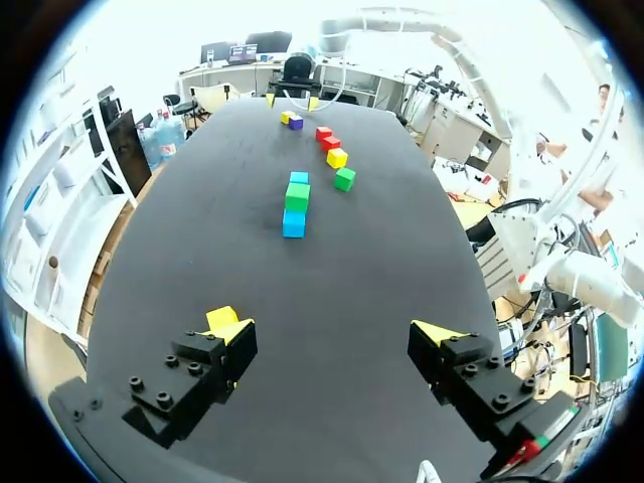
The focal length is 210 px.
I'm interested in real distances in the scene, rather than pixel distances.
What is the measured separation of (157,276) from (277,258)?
190mm

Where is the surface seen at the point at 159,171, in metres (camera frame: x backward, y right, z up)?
(-1.431, -1.642, 0.715)

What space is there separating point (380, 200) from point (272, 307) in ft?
0.898

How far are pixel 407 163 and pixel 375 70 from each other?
2.356m

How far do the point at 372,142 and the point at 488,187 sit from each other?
6.607 feet

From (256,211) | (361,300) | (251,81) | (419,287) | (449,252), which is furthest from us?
(251,81)

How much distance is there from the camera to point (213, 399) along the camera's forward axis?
5.3 centimetres

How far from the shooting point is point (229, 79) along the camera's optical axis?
1914 millimetres

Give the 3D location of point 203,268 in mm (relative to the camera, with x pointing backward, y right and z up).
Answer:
(-256, -178, -30)

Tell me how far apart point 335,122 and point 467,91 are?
7.269 ft

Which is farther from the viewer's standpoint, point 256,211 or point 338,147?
point 338,147

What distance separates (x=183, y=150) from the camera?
1.336 ft

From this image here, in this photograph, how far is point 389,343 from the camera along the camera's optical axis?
0.241 metres

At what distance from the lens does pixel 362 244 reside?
324mm

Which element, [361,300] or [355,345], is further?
[361,300]

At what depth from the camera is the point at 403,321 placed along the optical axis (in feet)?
0.857

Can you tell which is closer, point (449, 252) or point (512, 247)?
point (449, 252)

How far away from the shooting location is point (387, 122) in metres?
0.664

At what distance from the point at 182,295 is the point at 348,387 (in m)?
0.240

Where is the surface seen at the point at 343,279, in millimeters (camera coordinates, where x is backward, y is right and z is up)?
(-285, 16, -44)

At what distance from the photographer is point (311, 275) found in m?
0.280

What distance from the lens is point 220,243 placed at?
28.3cm

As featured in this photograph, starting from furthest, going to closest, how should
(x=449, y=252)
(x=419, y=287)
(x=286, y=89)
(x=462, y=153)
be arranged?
(x=462, y=153), (x=286, y=89), (x=449, y=252), (x=419, y=287)
